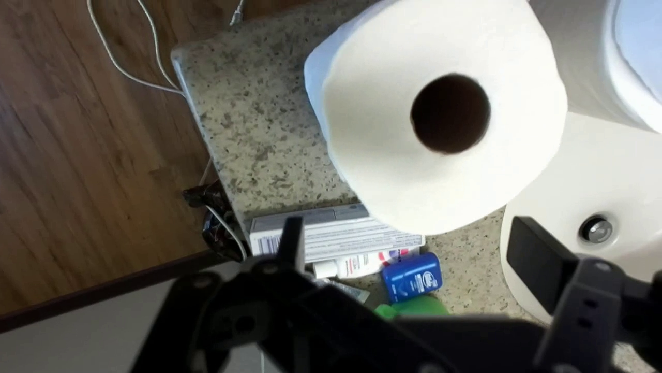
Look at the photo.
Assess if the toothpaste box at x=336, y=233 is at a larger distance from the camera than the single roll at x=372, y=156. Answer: yes
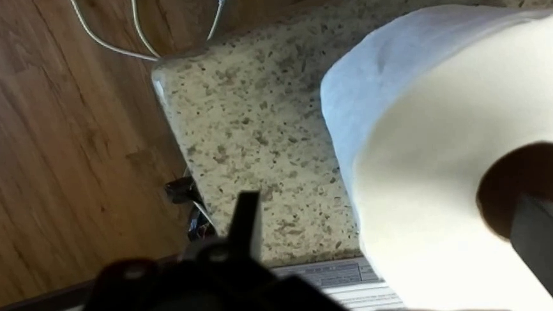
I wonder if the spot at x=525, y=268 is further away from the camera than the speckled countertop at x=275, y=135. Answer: no
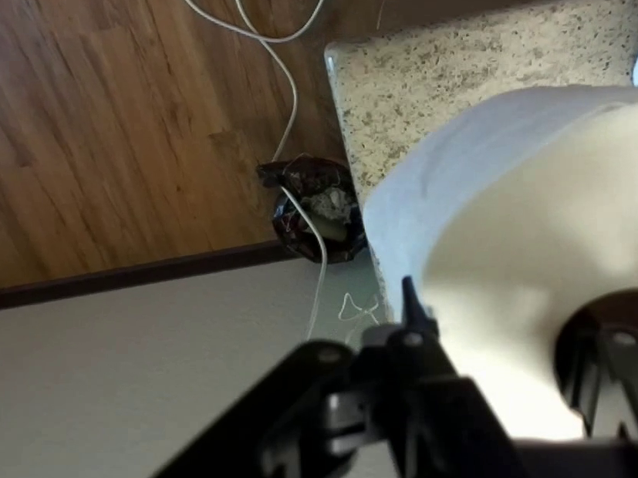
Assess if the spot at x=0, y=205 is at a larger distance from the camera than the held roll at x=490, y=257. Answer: yes
